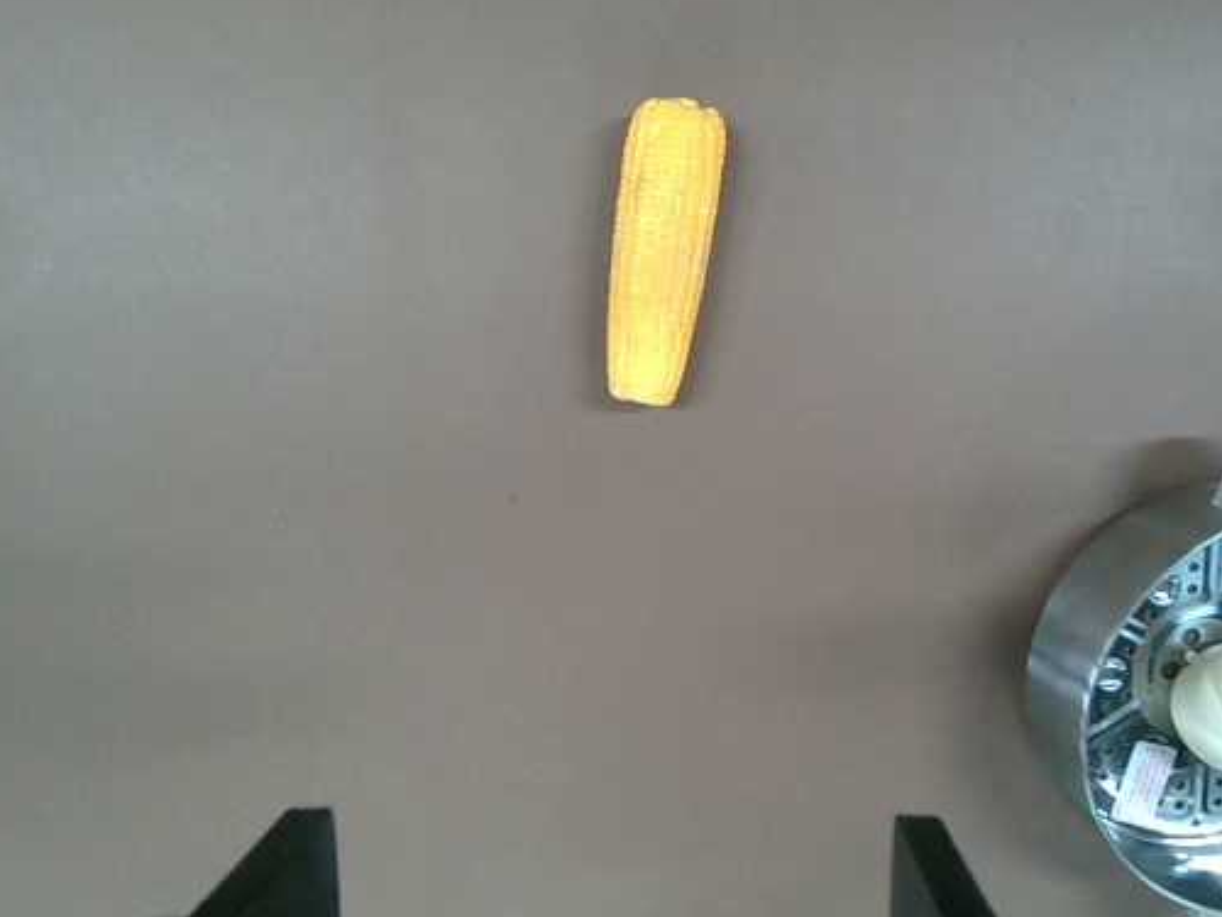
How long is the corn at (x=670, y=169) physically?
6.0 inches
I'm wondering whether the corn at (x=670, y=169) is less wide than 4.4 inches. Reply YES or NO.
YES
